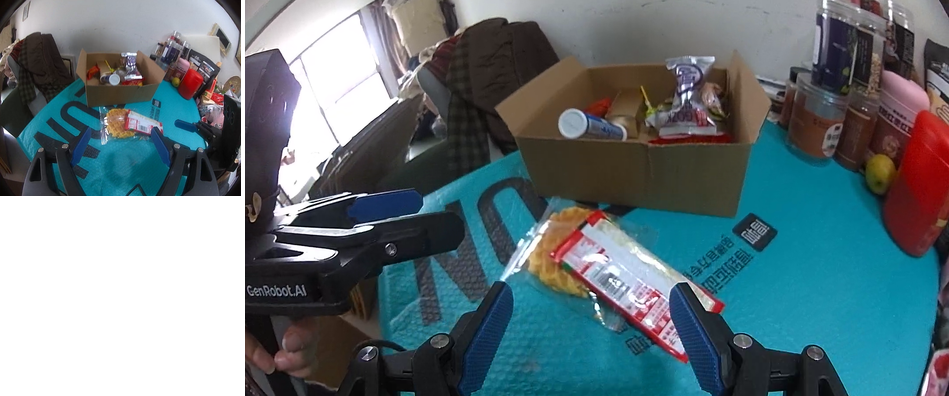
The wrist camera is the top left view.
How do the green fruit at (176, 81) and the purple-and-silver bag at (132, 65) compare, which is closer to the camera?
The purple-and-silver bag

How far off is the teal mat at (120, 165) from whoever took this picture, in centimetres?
17.8 centimetres

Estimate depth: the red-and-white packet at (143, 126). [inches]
9.2 inches

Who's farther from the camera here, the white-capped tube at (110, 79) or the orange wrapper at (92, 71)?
The orange wrapper

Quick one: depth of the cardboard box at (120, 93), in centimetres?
25.6 centimetres

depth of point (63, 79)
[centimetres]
69.5 centimetres

